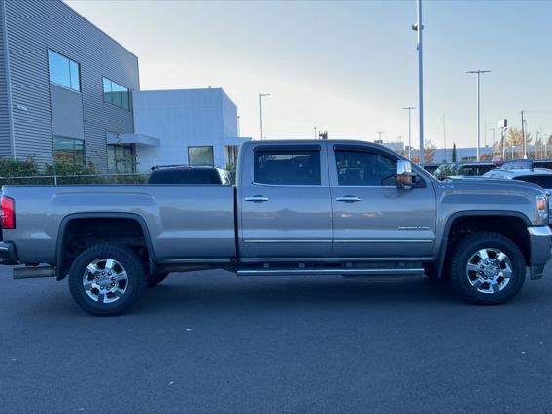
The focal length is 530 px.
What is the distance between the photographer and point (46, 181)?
2140 centimetres

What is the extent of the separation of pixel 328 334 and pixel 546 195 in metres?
3.52

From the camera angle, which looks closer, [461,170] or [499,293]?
[499,293]

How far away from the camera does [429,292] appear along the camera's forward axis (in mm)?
7457

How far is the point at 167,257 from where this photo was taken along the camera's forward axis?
21.3ft

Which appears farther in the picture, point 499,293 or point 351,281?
point 351,281

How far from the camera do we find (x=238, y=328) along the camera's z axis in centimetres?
589

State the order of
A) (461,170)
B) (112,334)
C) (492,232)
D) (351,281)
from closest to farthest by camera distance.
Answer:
(112,334)
(492,232)
(351,281)
(461,170)

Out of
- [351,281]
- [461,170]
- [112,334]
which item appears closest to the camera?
[112,334]

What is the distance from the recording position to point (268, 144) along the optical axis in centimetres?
678

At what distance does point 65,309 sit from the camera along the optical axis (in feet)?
22.8

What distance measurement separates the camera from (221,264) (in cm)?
657

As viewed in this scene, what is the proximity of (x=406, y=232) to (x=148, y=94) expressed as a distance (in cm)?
3320

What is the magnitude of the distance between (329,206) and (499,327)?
2.30 m

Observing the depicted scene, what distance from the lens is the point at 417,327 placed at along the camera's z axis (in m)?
5.79

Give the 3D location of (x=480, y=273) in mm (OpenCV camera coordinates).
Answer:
(2522, 821, 6540)

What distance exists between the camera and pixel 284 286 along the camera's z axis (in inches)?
314

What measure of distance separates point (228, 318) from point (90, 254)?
183 centimetres

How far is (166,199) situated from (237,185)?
34.1 inches

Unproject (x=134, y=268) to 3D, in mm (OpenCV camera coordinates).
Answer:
(-1701, 743, 6422)

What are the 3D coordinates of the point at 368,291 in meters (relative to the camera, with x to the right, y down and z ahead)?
(1.32, 1.20, 7.56)

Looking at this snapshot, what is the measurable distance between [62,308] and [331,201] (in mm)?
3781

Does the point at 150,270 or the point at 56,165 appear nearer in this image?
the point at 150,270
